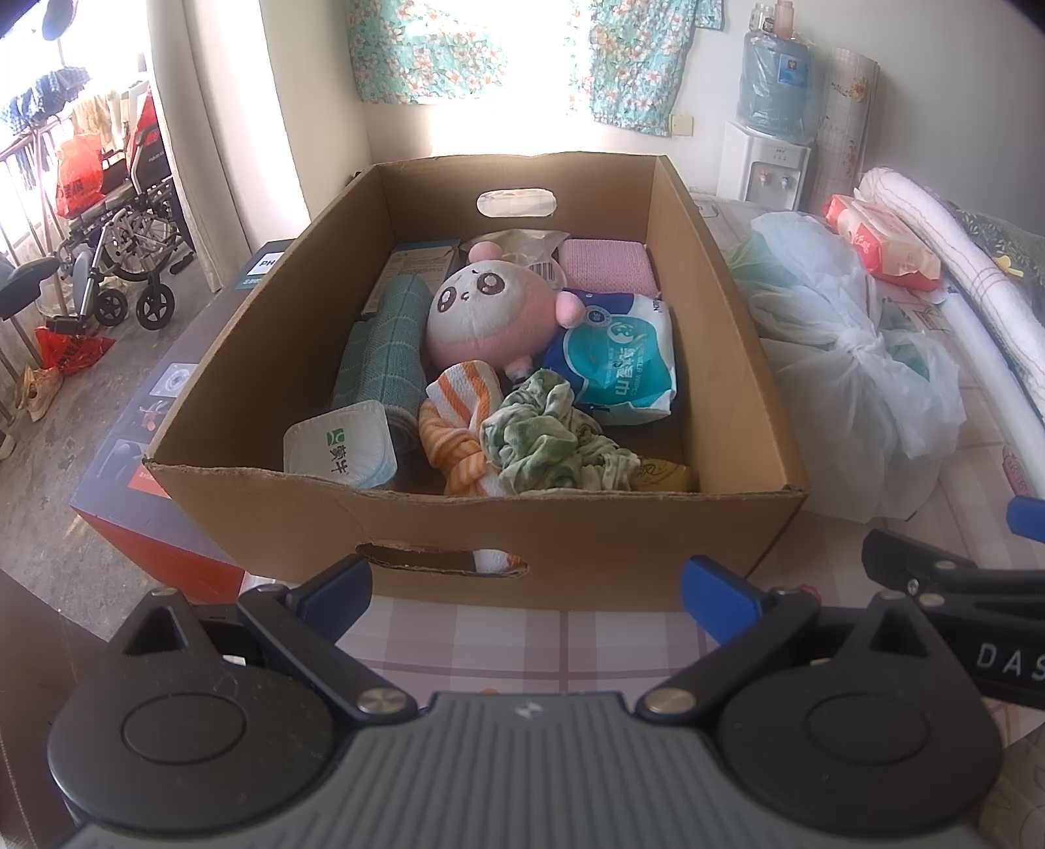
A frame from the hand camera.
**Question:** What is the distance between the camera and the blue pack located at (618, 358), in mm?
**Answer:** 289 mm

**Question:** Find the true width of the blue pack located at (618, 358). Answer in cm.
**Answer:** 7.8 cm

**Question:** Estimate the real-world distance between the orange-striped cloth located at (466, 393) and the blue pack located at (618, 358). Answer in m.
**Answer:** 0.097 m

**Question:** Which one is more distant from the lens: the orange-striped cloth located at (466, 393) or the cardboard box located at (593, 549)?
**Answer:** The orange-striped cloth

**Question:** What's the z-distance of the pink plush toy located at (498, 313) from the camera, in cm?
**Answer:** 28.5 cm

